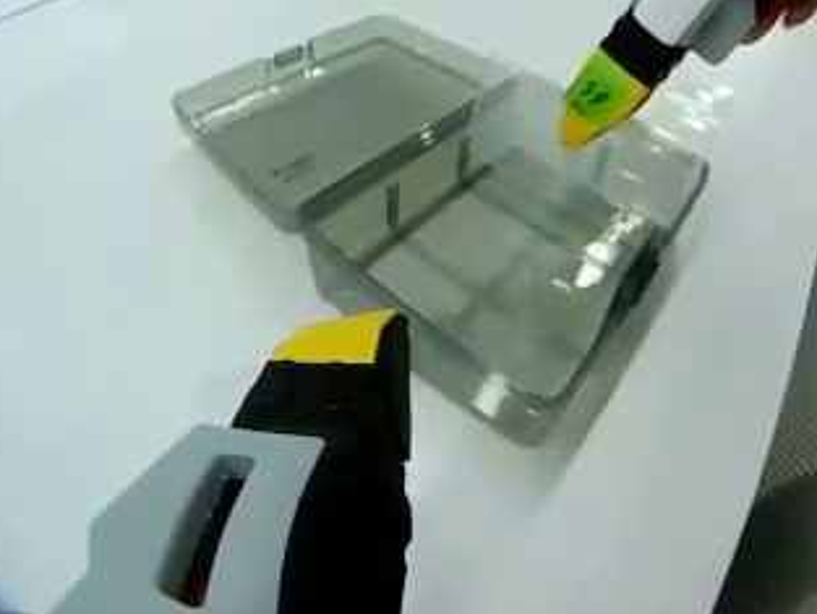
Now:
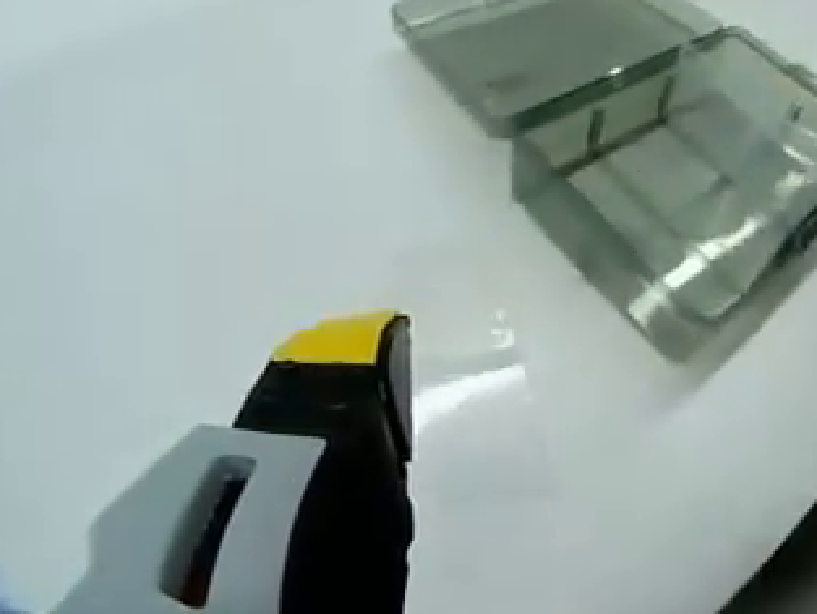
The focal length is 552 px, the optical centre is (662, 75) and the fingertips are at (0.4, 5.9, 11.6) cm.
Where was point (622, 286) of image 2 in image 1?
[455, 376]
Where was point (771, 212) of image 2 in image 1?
[599, 265]
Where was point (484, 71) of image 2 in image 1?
[272, 159]
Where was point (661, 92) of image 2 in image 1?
[458, 155]
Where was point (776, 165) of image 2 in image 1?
[594, 214]
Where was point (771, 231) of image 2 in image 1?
[603, 285]
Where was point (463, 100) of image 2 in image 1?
[253, 194]
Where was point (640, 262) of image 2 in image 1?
[464, 348]
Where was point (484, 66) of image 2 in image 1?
[272, 153]
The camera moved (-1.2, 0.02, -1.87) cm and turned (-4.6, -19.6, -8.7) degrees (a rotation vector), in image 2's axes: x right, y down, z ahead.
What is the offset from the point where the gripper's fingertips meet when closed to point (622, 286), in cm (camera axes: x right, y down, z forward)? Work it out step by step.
Match in image 1: (455, 376)
Lens distortion: too large to triangulate
Estimated depth ≈ 20.3 cm
Right of the camera ≈ -1.5 cm
Down from the camera ≈ 8.2 cm
Offset = (right, down, depth) - fingertips = (-1.5, 8.2, 20.3) - (0.4, 5.9, 11.6) = (-1.9, 2.3, 8.7) cm
Is that point where the fingertips would close? no
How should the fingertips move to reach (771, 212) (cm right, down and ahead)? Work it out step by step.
Match in image 1: (599, 265)
Lens distortion: small
With the camera's turn undone = (599, 265) rotated by (4.6, 19.6, 8.7) degrees = (764, 221)
Shift in y = 221 - 212 = 9 px, too small to triangulate
Estimated depth ≈ 28.1 cm
Right of the camera ≈ 5.8 cm
Down from the camera ≈ 7.2 cm
Offset = (right, down, depth) - fingertips = (5.8, 7.2, 28.1) - (0.4, 5.9, 11.6) = (5.4, 1.3, 16.5) cm
Is that point where the fingertips would close? no
